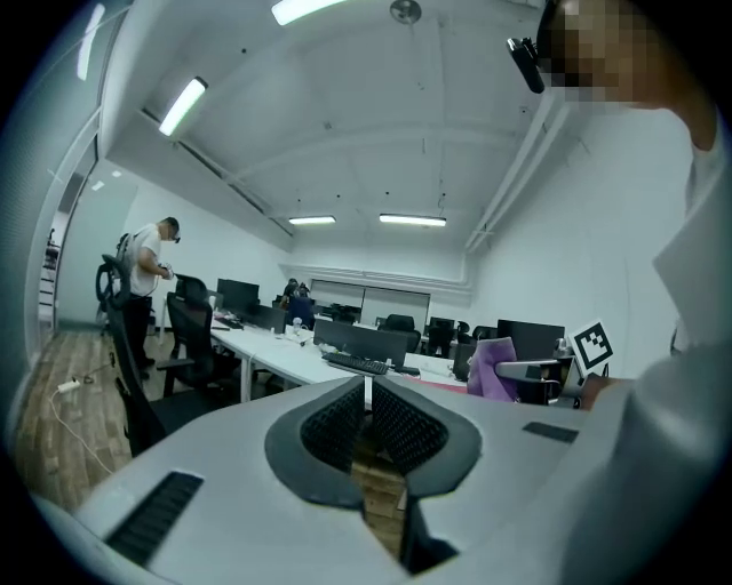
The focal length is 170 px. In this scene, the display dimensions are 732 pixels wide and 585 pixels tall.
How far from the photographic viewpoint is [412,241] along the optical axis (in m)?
4.29

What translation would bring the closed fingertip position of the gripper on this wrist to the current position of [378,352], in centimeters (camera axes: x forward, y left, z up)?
(118.7, -6.5, -42.1)

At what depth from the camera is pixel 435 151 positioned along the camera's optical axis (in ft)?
6.52

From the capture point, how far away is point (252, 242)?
3.83 meters

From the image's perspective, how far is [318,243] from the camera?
198.61 inches

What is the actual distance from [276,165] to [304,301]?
2677mm

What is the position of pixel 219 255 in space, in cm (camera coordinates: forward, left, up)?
(298.2, 319.8, 77.9)

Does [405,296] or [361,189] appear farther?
[405,296]

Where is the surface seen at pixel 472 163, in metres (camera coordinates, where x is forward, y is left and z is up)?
(1.985, -1.545, 1.899)

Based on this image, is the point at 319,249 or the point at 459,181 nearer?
the point at 459,181

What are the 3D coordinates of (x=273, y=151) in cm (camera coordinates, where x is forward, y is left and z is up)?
(229.7, 165.0, 245.4)

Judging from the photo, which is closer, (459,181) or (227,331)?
(227,331)

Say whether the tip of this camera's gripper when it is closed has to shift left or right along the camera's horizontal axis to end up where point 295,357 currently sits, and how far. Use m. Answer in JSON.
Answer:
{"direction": "left", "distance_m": 0.505}

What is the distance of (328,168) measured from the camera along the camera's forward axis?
8.761 ft

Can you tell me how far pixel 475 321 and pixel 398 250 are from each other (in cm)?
251.0

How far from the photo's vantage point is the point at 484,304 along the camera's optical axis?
10.097 ft

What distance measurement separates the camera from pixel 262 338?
4.289 ft

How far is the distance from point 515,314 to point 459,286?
191.1 centimetres

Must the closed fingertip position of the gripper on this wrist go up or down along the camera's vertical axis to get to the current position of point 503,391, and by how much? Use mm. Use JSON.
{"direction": "down", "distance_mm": 109}

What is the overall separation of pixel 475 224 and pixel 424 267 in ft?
5.03

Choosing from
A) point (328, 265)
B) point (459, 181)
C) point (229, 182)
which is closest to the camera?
point (459, 181)

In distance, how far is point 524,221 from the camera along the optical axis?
180.8 cm

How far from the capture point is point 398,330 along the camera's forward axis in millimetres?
1996

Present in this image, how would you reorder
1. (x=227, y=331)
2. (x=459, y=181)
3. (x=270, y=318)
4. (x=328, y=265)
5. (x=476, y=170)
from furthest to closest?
(x=328, y=265) > (x=459, y=181) > (x=476, y=170) > (x=270, y=318) > (x=227, y=331)

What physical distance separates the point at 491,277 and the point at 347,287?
362.7 cm

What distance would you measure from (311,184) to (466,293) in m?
4.29

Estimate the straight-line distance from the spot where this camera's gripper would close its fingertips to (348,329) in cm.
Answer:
131.7
